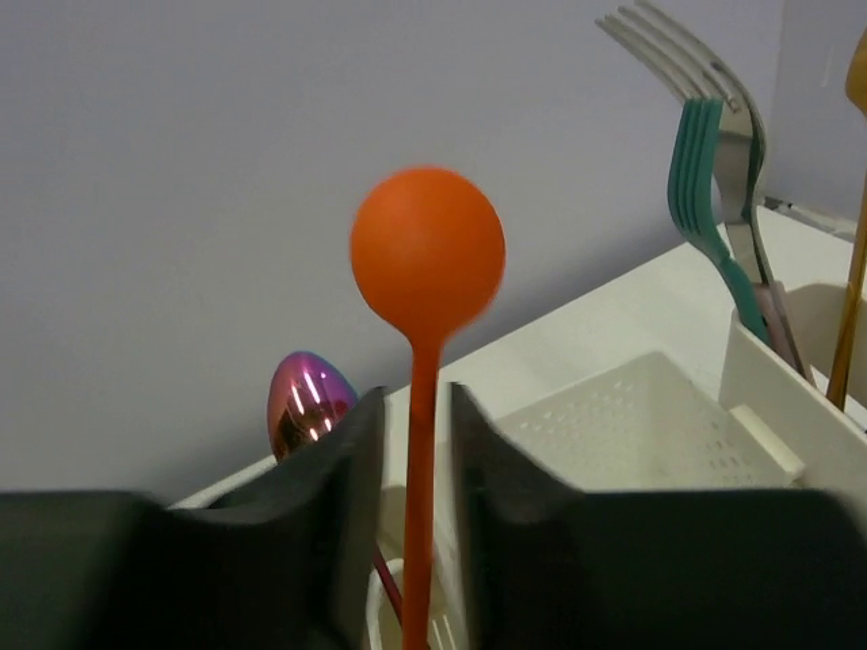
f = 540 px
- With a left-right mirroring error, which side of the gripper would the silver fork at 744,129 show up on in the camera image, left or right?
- left
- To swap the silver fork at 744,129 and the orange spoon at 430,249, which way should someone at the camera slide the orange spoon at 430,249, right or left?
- right
